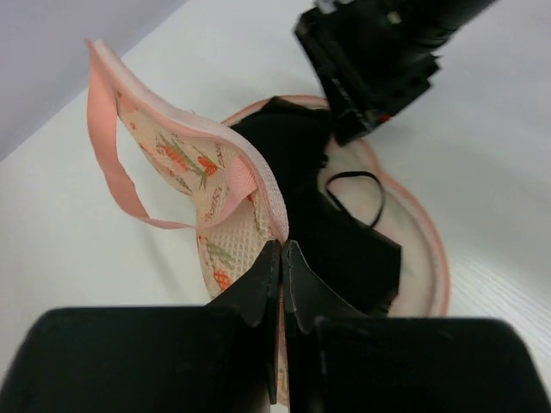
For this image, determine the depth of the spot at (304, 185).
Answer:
30.0 cm
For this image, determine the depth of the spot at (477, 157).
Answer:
28.9 cm
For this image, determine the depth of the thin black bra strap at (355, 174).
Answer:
31.7 cm
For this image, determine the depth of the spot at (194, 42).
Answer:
51.2 cm
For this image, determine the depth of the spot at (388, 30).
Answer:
20.7 cm
